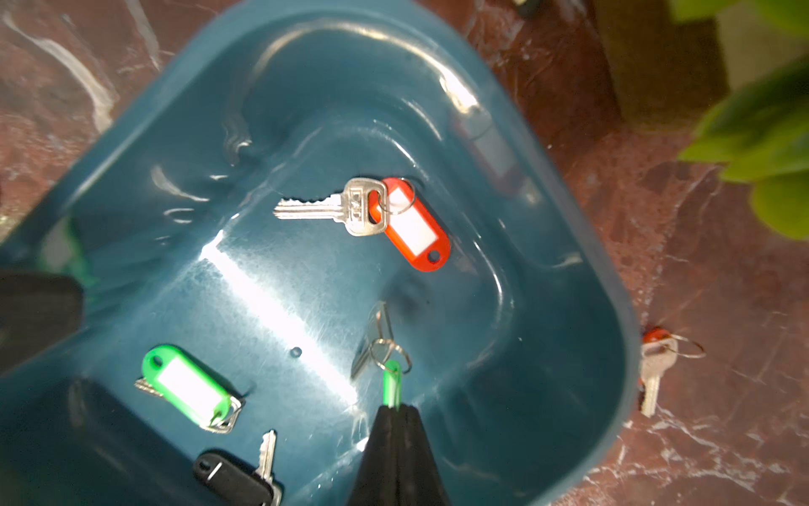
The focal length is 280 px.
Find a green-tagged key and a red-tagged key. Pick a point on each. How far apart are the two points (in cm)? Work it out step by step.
Green-tagged key: pixel (175, 380), depth ~ 14.4 cm
Red-tagged key: pixel (414, 230), depth ~ 13.6 cm
Difference in the image plane ~ 14.0 cm
Depth difference = 14.4 - 13.6 = 0.8 cm
Distance = sqrt(difference in the image plane**2 + depth difference**2) = sqrt(14.0**2 + 0.8**2) = 14.0 cm
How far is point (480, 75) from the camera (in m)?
0.068
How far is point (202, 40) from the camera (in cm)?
6.4
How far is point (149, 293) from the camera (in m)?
0.135
